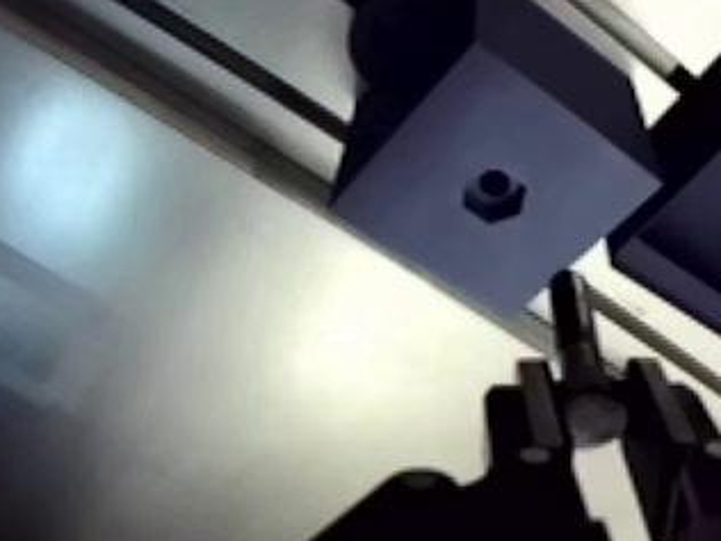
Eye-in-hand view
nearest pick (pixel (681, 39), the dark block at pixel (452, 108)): the dark block at pixel (452, 108)
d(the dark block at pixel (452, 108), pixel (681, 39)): 11 cm
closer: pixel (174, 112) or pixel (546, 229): pixel (546, 229)
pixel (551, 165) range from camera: 26 cm
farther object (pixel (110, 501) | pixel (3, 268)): pixel (110, 501)
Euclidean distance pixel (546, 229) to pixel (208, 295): 17 cm
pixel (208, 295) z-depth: 38 cm
